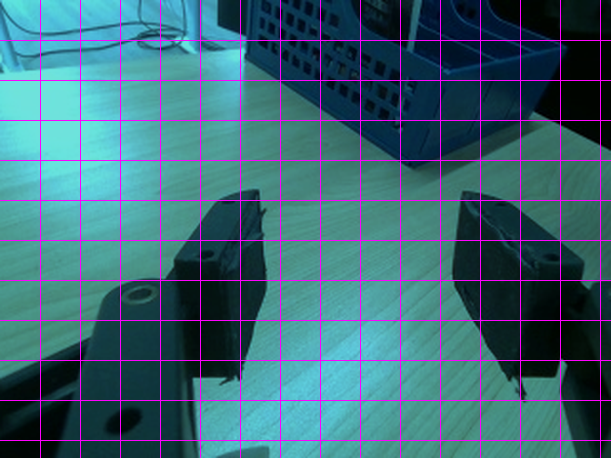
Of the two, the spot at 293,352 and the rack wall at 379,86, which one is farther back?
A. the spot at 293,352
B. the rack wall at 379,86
B. the rack wall at 379,86
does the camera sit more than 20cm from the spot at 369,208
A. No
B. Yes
B. Yes
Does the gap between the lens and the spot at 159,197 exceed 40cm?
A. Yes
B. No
B. No
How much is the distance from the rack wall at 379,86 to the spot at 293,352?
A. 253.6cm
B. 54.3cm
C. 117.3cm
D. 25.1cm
D. 25.1cm
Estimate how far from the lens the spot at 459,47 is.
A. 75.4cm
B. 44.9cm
B. 44.9cm
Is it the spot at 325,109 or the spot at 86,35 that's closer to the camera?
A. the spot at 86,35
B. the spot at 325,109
B. the spot at 325,109
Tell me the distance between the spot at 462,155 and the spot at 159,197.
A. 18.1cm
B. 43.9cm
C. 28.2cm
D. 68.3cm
C. 28.2cm
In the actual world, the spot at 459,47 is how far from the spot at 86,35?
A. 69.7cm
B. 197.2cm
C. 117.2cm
B. 197.2cm
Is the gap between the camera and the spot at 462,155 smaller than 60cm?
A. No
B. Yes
B. Yes
